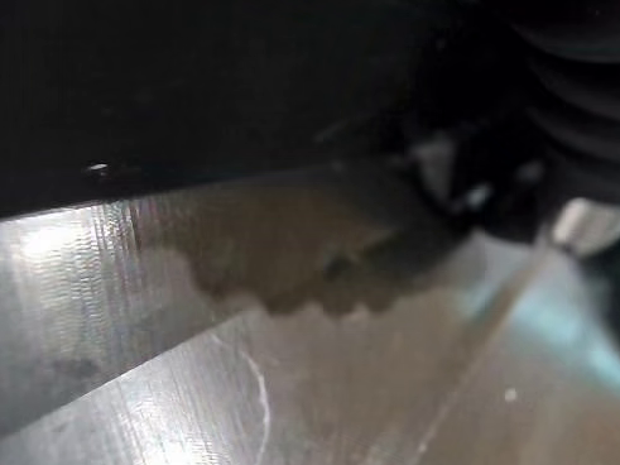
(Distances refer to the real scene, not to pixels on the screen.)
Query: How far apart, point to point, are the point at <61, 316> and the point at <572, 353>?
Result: approx 173 mm
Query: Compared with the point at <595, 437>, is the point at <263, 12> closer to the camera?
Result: Yes.
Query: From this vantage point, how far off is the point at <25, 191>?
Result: Close to 87 mm.
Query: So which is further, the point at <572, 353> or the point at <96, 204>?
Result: That's the point at <572, 353>.
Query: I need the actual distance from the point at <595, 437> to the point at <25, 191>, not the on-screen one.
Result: Close to 191 mm.
